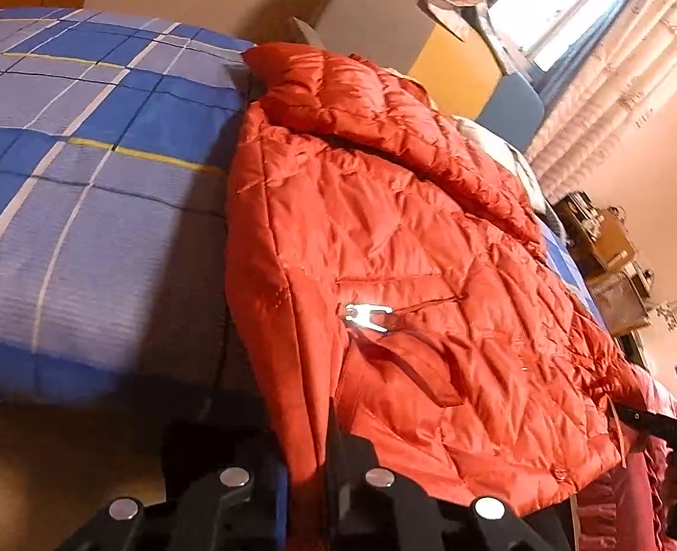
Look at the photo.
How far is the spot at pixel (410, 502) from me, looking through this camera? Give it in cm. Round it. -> about 6 cm
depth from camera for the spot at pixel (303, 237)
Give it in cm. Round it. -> about 16 cm
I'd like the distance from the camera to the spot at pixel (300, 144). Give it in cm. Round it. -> about 24 cm
